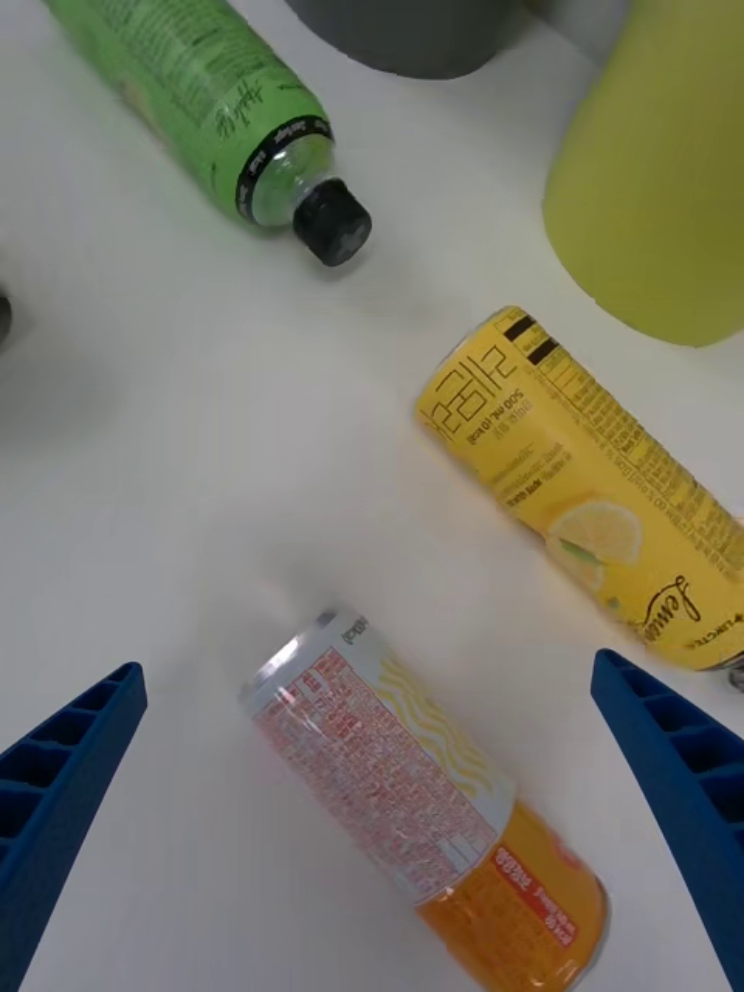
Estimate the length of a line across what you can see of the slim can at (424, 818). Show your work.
Actual size ≈ 4.8 cm
Opposite edges: (376, 863), (489, 761)
Apparent size = √((489 - 376)² + (863 - 761)²) = 152 px
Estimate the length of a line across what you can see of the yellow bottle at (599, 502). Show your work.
Actual size ≈ 6.2 cm
Opposite edges: (550, 553), (658, 443)
Apparent size = √((658 - 550)² + (553 - 443)²) = 154 px
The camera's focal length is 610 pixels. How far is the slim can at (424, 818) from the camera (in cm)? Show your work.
Depth = focal length × actual size / apparent size = 610 × 4.8 / 152 = 19.3 cm
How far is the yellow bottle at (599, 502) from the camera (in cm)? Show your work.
Depth = focal length × actual size / apparent size = 610 × 6.2 / 154 = 24.6 cm
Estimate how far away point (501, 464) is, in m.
0.25
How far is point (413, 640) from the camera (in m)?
0.25
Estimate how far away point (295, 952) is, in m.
0.21
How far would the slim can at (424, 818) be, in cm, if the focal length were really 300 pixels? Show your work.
Depth = focal length × actual size / apparent size = 300 × 4.8 / 152 = 9.5 cm
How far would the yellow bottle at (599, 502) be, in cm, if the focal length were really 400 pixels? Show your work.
Depth = focal length × actual size / apparent size = 400 × 6.2 / 154 = 16.1 cm
